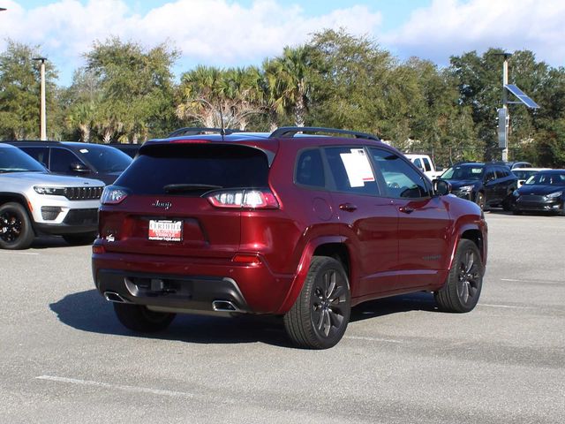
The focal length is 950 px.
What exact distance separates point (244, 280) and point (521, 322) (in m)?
3.38

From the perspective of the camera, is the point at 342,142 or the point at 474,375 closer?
the point at 474,375

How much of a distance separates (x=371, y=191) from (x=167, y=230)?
2.04 m

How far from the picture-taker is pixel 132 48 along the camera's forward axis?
62594mm

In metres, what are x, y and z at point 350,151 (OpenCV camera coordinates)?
(0.61, -0.55, 8.60)

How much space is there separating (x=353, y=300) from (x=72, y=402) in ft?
9.76

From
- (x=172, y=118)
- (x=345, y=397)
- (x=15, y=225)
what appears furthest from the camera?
(x=172, y=118)

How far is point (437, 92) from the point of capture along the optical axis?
77812 mm

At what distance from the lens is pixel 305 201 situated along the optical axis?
7.69 meters

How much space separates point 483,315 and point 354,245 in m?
2.35

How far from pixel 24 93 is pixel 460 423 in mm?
55498

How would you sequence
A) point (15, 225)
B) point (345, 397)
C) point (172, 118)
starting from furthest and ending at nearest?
point (172, 118) > point (15, 225) > point (345, 397)

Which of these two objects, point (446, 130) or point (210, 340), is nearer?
point (210, 340)

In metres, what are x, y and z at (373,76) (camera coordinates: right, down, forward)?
(4.83, -7.17, 50.44)

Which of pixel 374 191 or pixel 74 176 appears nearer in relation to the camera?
pixel 374 191

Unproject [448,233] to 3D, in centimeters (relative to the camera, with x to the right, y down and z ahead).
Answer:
(168, 22, 967)

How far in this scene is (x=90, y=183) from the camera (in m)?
16.5

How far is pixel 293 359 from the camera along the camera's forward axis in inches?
297

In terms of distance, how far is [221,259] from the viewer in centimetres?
738

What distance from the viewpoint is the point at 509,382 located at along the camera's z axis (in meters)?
6.79

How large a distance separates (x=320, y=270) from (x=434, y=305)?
3.20 metres

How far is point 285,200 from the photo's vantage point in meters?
7.49

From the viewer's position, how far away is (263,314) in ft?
24.6
